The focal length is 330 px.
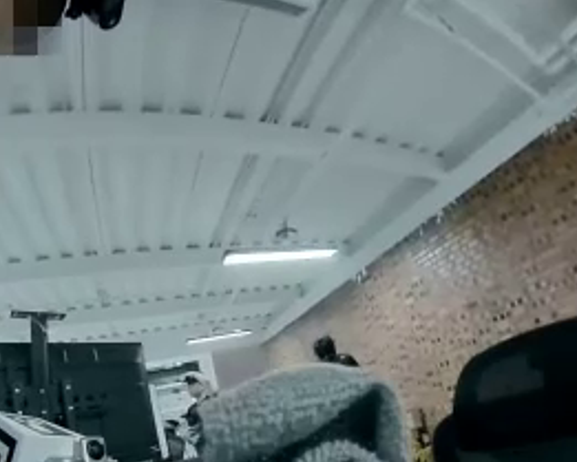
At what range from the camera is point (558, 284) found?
194.4cm

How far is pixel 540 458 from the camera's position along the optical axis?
35.9cm

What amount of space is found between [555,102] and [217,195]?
2.651m

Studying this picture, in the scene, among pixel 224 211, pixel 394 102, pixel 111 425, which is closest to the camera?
pixel 111 425

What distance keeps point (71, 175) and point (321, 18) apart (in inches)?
71.62

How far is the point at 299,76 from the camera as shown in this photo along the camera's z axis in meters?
1.936

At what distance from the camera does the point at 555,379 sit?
1.206 feet

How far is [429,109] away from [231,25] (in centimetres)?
156.9

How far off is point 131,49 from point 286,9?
0.780 m

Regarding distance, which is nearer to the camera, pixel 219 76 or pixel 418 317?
pixel 219 76

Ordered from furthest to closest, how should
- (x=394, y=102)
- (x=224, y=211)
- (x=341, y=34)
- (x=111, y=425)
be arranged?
(x=224, y=211), (x=394, y=102), (x=341, y=34), (x=111, y=425)

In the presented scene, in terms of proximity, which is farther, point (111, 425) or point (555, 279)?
point (555, 279)

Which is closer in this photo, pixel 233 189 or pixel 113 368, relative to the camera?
pixel 113 368

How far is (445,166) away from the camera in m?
2.957

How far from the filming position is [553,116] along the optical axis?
2016mm

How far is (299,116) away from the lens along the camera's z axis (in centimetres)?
227.9

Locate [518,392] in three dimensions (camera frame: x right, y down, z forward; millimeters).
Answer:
(357, 233, 406)

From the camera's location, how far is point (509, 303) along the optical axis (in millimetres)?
2269

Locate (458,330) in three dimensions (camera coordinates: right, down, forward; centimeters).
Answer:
(152.1, 83.6, 265.7)

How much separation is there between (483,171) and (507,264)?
78.7 centimetres

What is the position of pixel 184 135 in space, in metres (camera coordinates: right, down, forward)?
(-0.602, -0.568, 1.952)

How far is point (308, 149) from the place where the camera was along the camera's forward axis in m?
2.315

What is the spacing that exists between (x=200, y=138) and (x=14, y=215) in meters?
1.622
